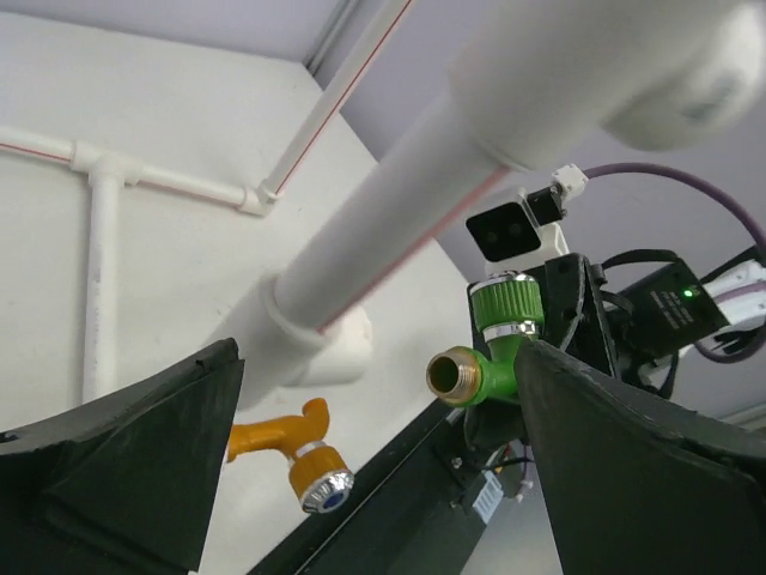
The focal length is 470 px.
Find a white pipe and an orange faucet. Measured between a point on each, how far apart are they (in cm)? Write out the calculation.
White pipe: pixel (415, 191), depth ≈ 11.2 cm
Orange faucet: pixel (320, 476), depth ≈ 29.5 cm
Difference in the image plane ≈ 14.7 cm
Depth difference = 29.5 − 11.2 = 18.3 cm
Distance = √(difference in the image plane² + depth difference²) = √(14.7² + 18.3²) = 23.5 cm
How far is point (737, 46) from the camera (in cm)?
9.0
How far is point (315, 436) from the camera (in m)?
0.315
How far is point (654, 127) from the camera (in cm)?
10.2
